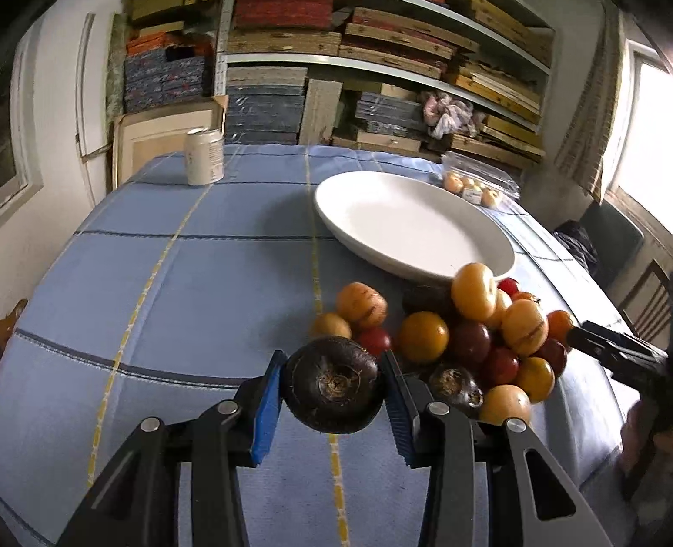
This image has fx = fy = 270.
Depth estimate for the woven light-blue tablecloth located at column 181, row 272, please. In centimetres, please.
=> 22.3 centimetres
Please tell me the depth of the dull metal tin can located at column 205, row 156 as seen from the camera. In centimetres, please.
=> 34.3 centimetres
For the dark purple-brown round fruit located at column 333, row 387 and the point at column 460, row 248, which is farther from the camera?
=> the point at column 460, row 248
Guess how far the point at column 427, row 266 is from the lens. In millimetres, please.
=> 279 millimetres
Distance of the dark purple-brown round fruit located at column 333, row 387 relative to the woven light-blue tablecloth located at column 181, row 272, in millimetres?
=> 198 millimetres
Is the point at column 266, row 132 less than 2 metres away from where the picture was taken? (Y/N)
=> Y
